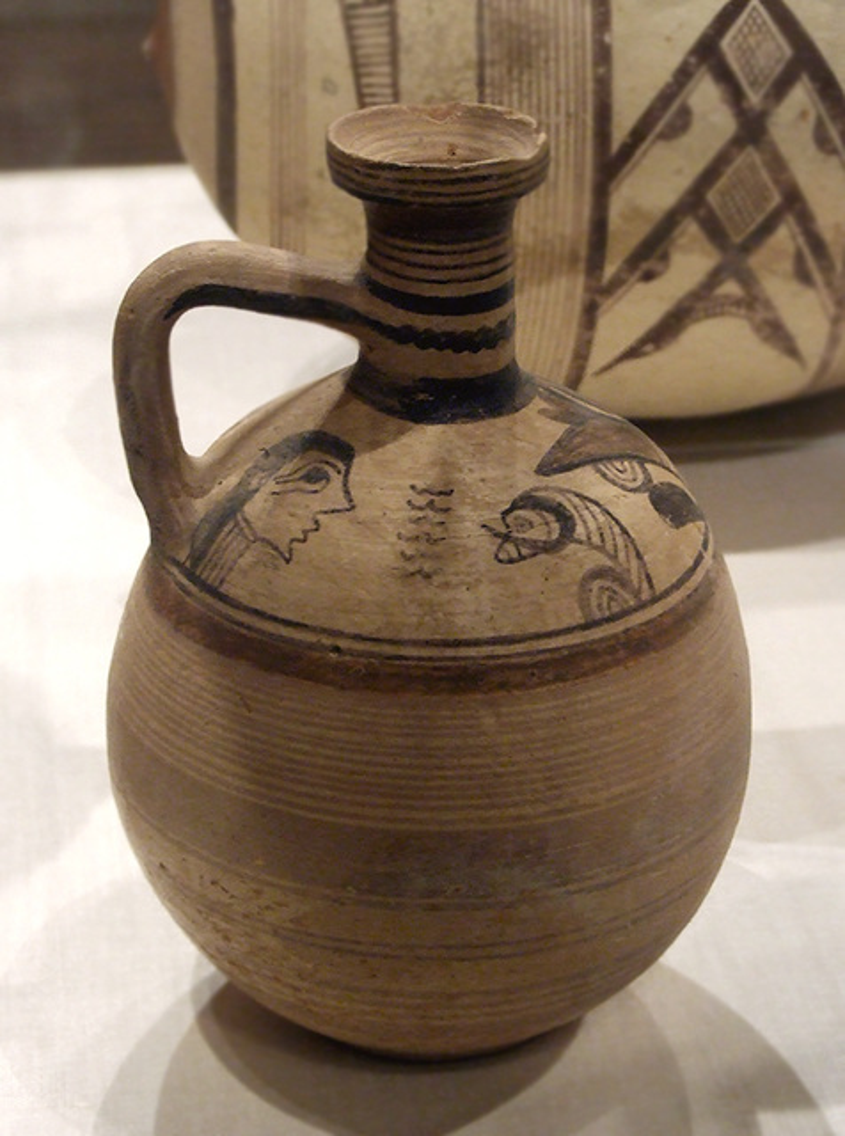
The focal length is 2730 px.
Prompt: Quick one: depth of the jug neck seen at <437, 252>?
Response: 46.7 centimeters

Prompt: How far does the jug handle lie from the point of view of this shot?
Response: 47.6 centimeters

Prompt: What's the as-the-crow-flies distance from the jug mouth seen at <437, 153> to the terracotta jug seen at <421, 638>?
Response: 8.9 centimeters

